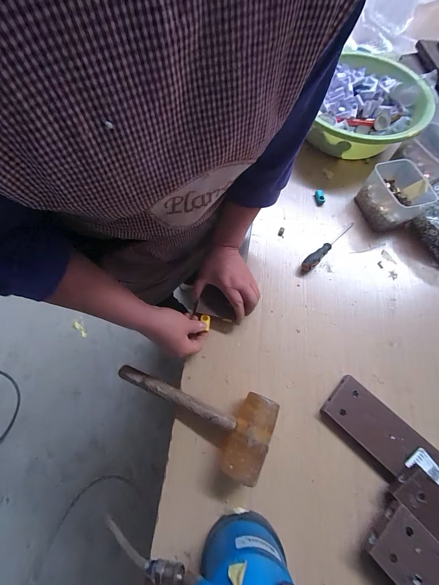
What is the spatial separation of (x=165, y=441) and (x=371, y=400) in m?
0.899

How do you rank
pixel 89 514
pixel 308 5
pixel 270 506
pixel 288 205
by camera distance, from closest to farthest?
pixel 308 5, pixel 270 506, pixel 288 205, pixel 89 514

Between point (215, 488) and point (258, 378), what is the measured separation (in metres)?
0.179

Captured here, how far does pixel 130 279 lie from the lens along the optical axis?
45.9 cm

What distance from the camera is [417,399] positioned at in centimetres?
43.7

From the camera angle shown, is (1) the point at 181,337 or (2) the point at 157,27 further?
(1) the point at 181,337

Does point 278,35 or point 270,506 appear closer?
point 278,35

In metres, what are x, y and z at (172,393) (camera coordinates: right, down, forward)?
(-0.078, 0.170, 0.408)

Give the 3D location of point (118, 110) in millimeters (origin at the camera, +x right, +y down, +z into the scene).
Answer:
(-67, -121, 161)

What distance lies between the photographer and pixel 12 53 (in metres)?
0.121

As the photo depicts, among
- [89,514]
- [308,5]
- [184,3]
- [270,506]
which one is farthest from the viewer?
[89,514]

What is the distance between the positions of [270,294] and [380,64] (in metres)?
0.761

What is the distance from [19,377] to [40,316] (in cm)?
28.3

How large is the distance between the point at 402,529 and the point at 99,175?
0.570 metres

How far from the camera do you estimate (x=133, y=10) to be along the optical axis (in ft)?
0.428

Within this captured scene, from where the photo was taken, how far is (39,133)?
0.151 meters

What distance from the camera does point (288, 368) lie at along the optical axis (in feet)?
1.459

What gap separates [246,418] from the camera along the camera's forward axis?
0.372 meters

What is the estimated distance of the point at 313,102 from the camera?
286mm

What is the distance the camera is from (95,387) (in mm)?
1147

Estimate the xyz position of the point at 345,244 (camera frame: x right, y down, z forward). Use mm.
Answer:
(290, -111, 560)

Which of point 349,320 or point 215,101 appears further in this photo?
point 349,320

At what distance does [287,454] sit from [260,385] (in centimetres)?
11.2
